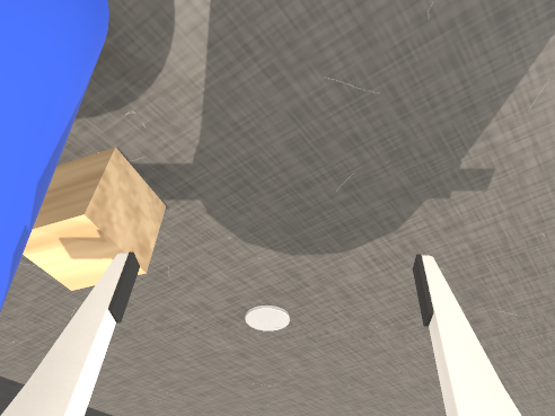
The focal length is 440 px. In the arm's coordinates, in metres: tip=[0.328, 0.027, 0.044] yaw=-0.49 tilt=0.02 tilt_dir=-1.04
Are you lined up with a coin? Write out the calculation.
Coin: pixel (267, 318)
Going straight down, the gripper lands at: (279, 176)
Error right in the picture: about -0.009 m
Error up in the picture: about -0.093 m
Picture right, in the arm's axes = (cos(yaw), sin(yaw)) = (cos(-0.49), sin(-0.49)) = (0.882, -0.471)
Picture up, in the arm's axes = (-sin(yaw), cos(yaw)) = (0.471, 0.882)
Move = error right * picture right + error up * picture up = -0.009 * (0.882, -0.471) + (-0.093) * (0.471, 0.882) = (-0.052, -0.078) m
Goal = tip + move = (0.328, 0.027) + (-0.052, -0.078) = (0.276, -0.051) m
Length of the move = sqrt((-0.052)^2 + (-0.078)^2) = 0.094 m
Lined up (within 0.02 m)? 0.094 >= 0.02, so no
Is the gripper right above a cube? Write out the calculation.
Cube: pixel (94, 219)
Going straight down, the gripper lands at: (279, 176)
Error right in the picture: about -0.051 m
Error up in the picture: about 0.010 m (measured in the arm's xy plane; from this camera angle, the point appears below the landing spot)
Picture right, in the arm's axes = (cos(yaw), sin(yaw)) = (cos(-0.49), sin(-0.49)) = (0.882, -0.471)
Picture up, in the arm's axes = (-sin(yaw), cos(yaw)) = (0.471, 0.882)
Move = error right * picture right + error up * picture up = -0.051 * (0.882, -0.471) + 0.010 * (0.471, 0.882) = (-0.040, 0.033) m
Goal = tip + move = (0.328, 0.027) + (-0.040, 0.033) = (0.288, 0.060) m
Length of the move = sqrt((-0.040)^2 + 0.033^2) = 0.052 m
Lined up (within 0.02 m)? 0.052 >= 0.02, so no
